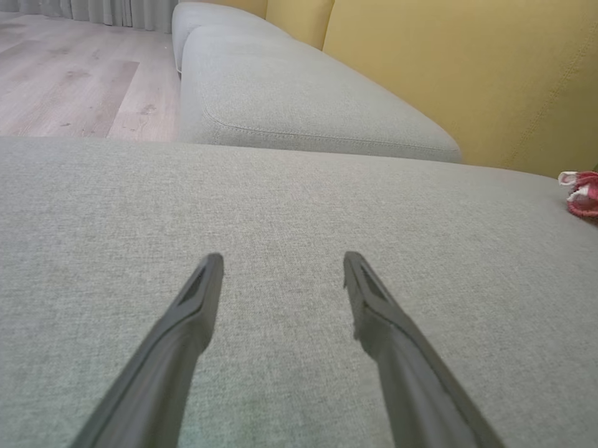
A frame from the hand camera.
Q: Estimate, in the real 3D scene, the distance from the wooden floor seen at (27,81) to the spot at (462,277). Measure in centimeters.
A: ~184.6 centimetres
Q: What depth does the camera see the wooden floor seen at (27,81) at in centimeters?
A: It's about 128.4 centimetres away.
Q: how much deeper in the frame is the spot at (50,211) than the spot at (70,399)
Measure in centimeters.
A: Something like 7.2 centimetres.
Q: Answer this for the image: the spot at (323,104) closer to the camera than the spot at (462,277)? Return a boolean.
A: False
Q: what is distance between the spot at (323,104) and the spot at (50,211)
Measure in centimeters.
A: About 50.1 centimetres.
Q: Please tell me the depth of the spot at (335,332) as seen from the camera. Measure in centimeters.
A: Maybe 14.7 centimetres.
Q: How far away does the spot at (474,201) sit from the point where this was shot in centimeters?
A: 31.0 centimetres, roughly.
